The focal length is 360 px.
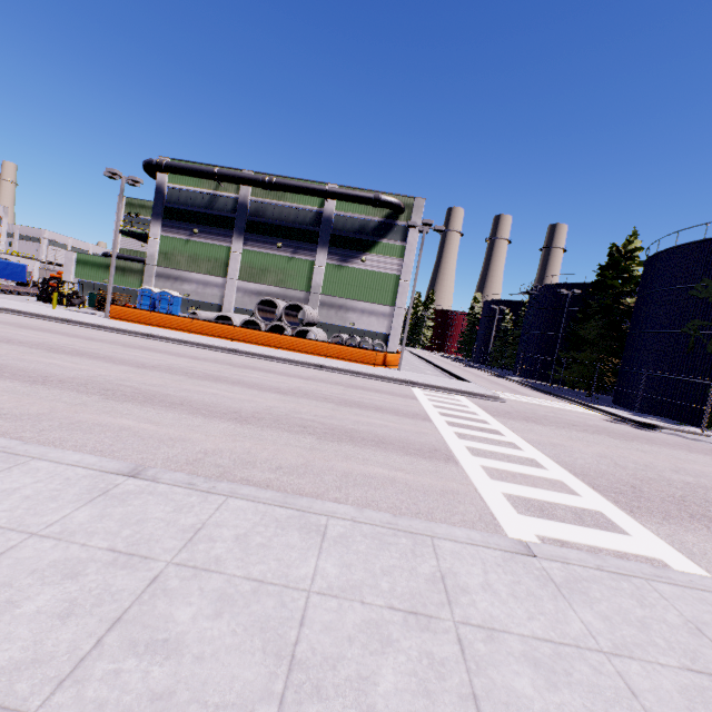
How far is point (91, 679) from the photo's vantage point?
6.86 ft

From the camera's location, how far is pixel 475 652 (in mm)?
2742

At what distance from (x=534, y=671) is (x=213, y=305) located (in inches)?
1402

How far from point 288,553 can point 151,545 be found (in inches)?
49.5

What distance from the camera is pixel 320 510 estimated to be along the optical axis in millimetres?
4387

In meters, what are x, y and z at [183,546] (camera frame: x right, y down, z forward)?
(-1.62, 1.79, 3.34)

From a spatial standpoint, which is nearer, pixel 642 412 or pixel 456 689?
pixel 456 689

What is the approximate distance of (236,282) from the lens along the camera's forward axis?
33531 millimetres

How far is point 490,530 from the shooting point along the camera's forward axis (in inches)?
205

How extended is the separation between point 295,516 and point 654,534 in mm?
6195

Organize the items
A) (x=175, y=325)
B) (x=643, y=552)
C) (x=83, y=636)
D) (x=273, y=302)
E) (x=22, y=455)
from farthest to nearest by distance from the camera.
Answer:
1. (x=273, y=302)
2. (x=175, y=325)
3. (x=643, y=552)
4. (x=22, y=455)
5. (x=83, y=636)

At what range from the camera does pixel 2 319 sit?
57.9 ft

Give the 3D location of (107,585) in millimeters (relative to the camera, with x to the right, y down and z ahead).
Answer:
(-1929, 1782, 2762)

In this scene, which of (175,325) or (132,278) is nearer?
(175,325)

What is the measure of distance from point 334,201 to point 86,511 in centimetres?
3292

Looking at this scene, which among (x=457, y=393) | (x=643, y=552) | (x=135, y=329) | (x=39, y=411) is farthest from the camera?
(x=135, y=329)

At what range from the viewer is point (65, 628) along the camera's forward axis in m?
2.37

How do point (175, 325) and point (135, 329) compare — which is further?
point (175, 325)

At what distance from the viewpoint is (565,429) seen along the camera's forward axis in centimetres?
1450

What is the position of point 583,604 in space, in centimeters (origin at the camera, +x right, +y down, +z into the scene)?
(225, 246, 352)

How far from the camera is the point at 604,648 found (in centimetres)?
301

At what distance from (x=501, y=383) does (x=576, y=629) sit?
31.5m

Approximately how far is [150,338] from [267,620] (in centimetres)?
2067
